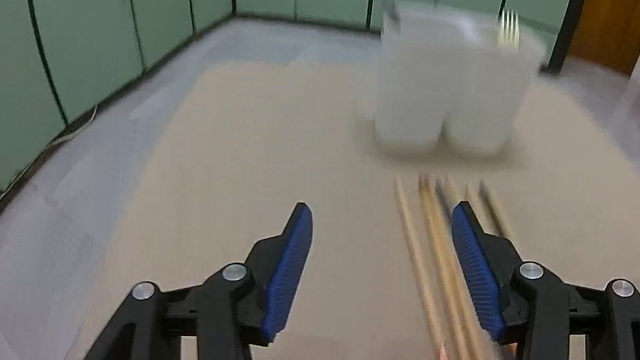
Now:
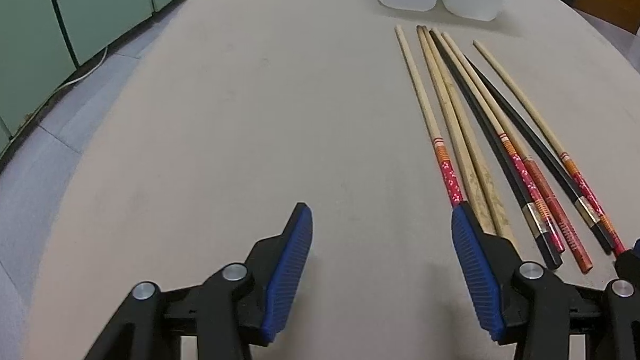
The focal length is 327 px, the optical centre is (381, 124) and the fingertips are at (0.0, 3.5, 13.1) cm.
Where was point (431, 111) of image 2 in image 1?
[434, 310]
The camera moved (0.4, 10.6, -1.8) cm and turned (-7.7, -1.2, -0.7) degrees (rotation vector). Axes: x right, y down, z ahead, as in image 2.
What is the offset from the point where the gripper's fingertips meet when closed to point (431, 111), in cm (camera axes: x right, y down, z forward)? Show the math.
Match in image 1: (434, 310)
Lens distortion: too large to triangulate
Depth by eye ≈ 22.0 cm
Right of the camera = (x - centre x) * depth / focal length = (431 - 381) * 22.0 / 327 = 3.4 cm
Down from the camera = (y - centre y) * depth / focal length = (111 - 124) * 22.0 / 327 = -0.9 cm
From the fingertips = (right, down, depth) - fingertips = (3.4, -0.9, 22.0) - (0.0, 3.5, 13.1) = (3.4, -4.4, 8.9) cm
Is that point where the fingertips would close? no
